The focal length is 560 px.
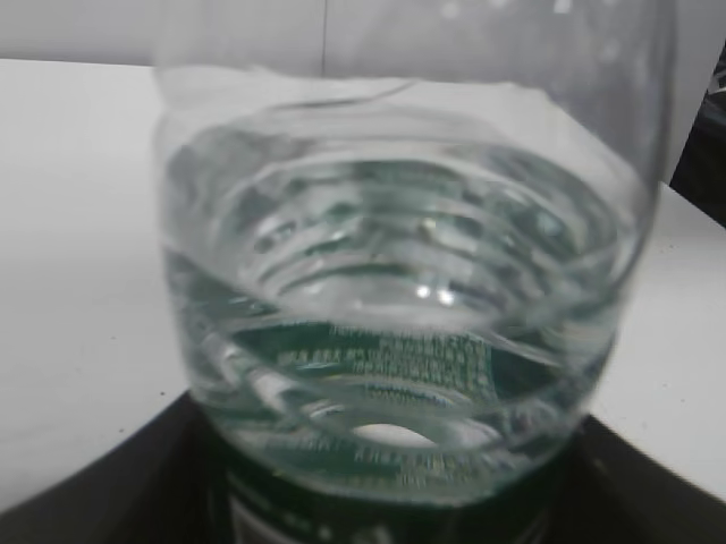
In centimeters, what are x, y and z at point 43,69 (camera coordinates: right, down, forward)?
(-24.2, -13.9, 42.6)

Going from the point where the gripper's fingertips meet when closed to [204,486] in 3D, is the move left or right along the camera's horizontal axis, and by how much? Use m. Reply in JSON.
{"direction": "left", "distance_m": 0.028}

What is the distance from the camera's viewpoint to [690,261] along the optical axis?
300 mm

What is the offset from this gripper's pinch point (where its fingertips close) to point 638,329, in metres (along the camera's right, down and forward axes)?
(0.117, 0.001, 0.123)

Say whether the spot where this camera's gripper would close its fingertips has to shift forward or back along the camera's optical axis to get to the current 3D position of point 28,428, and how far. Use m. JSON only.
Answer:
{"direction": "forward", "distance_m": 0.036}

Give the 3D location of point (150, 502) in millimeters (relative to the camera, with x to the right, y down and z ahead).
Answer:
(-27, 31, 71)

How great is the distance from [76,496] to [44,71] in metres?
0.44

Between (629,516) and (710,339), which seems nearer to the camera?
(629,516)

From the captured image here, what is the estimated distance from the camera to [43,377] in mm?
173

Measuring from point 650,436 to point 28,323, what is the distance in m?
0.21

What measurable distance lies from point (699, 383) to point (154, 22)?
0.45 metres

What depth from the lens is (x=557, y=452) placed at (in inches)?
3.45

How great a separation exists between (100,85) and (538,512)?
41.5 centimetres

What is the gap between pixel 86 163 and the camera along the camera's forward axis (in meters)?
0.30

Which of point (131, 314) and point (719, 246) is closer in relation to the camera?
point (131, 314)

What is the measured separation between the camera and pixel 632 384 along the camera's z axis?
0.21 m

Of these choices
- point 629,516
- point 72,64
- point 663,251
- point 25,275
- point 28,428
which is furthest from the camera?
point 72,64

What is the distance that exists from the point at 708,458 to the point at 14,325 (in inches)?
9.15

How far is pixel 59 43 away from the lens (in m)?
0.46

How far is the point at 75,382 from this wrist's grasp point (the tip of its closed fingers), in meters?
0.10

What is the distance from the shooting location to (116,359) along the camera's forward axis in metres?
0.18

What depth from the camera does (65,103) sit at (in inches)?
14.68

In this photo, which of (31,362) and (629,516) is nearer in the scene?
(629,516)

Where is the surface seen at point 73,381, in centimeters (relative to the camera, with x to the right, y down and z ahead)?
(-8.9, 3.9, 17.3)

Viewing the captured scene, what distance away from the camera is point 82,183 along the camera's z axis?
285 mm

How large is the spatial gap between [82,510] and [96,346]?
0.437 feet

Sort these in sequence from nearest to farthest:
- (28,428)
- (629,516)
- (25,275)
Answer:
(629,516) → (28,428) → (25,275)
